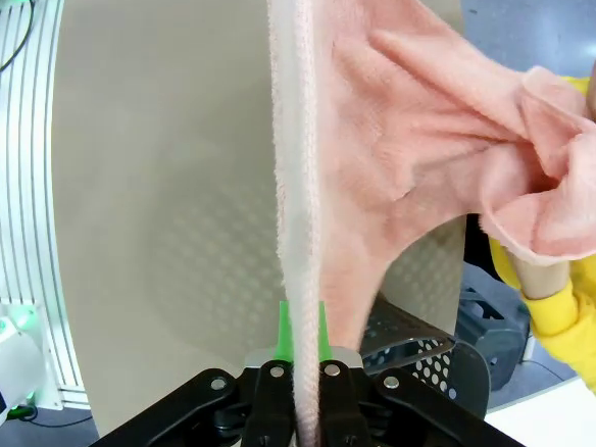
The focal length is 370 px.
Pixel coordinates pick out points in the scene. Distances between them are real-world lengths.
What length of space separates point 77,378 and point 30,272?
23.0cm

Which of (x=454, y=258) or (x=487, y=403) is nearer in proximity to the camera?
(x=487, y=403)

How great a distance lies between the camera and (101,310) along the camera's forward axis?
1.501 ft

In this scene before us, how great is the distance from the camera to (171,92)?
0.434 m

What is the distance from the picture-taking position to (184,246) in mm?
464

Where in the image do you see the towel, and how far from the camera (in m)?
(390,152), 0.418 m

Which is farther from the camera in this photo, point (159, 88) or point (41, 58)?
point (41, 58)

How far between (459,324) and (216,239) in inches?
42.37

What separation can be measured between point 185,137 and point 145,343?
29.0cm

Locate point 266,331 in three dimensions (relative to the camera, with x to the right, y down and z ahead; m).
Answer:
(-0.043, 0.150, 0.499)

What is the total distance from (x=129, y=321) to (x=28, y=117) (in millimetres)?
417

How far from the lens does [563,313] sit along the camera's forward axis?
1.104 feet

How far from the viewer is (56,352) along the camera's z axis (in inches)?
23.15

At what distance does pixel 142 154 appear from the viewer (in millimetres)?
439

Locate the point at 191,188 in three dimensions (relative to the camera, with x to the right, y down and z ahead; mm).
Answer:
(-135, -45, 455)

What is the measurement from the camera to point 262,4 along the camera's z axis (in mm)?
434

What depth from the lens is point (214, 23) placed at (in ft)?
1.406

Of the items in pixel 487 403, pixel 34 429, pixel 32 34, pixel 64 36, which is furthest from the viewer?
pixel 34 429
